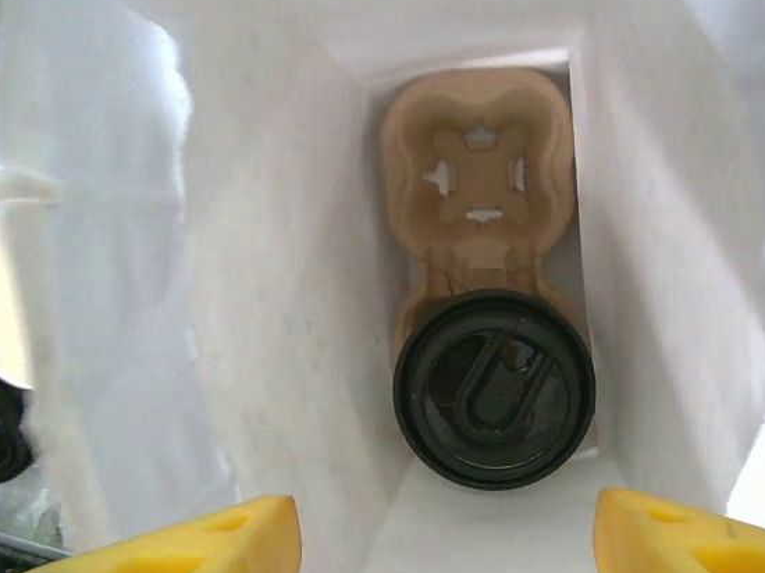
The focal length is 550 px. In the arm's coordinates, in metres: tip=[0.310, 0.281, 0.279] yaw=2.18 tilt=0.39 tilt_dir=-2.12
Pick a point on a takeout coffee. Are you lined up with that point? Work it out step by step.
Takeout coffee: at (497, 390)
Going straight down, the gripper lands at: (497, 370)
Error right in the image ≈ 0.000 m
Error up in the image ≈ -0.009 m
Image right, in the arm's axes = (cos(yaw), sin(yaw)) = (cos(2.18), sin(2.18)) = (-0.572, 0.820)
Image up, in the arm's axes = (-sin(yaw), cos(yaw)) = (-0.820, -0.572)
Move = error right × image right + error up × image up = 0.000 × (-0.572, 0.820) + (-0.009) × (-0.820, -0.572) = (0.007, 0.005) m
Target = tip + move = (0.310, 0.281) + (0.007, 0.005) = (0.317, 0.286) m
Length of the move = √(0.007² + 0.005²) = 0.009 m
Lined up (within 0.02 m)? 0.009 < 0.02, so yes
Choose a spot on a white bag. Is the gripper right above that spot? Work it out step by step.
White bag: at (245, 259)
Going straight down, the gripper lands at: (497, 370)
Error right in the image ≈ -0.075 m
Error up in the image ≈ 0.046 m
Image right, in the arm's axes = (cos(yaw), sin(yaw)) = (cos(2.18), sin(2.18)) = (-0.572, 0.820)
Image up, in the arm's axes = (-sin(yaw), cos(yaw)) = (-0.820, -0.572)
Move = error right × image right + error up × image up = -0.075 × (-0.572, 0.820) + 0.046 × (-0.820, -0.572) = (0.005, -0.088) m
Target = tip + move = (0.310, 0.281) + (0.005, -0.088) = (0.315, 0.193) m
Length of the move = √(0.005² + (-0.088)²) = 0.088 m
Lined up (within 0.02 m)? 0.088 ≥ 0.02, so no
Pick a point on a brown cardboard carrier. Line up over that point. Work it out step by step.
Brown cardboard carrier: at (477, 162)
Going straight down, the gripper lands at: (497, 370)
Error right in the image ≈ -0.018 m
Error up in the image ≈ 0.105 m
Image right, in the arm's axes = (cos(yaw), sin(yaw)) = (cos(2.18), sin(2.18)) = (-0.572, 0.820)
Image up, in the arm's axes = (-sin(yaw), cos(yaw)) = (-0.820, -0.572)
Move = error right × image right + error up × image up = -0.018 × (-0.572, 0.820) + 0.105 × (-0.820, -0.572) = (-0.076, -0.075) m
Target = tip + move = (0.310, 0.281) + (-0.076, -0.075) = (0.234, 0.206) m
Length of the move = √((-0.076)² + (-0.075)²) = 0.107 m
Lined up to begin with (within 0.02 m)? 0.107 ≥ 0.02, so no
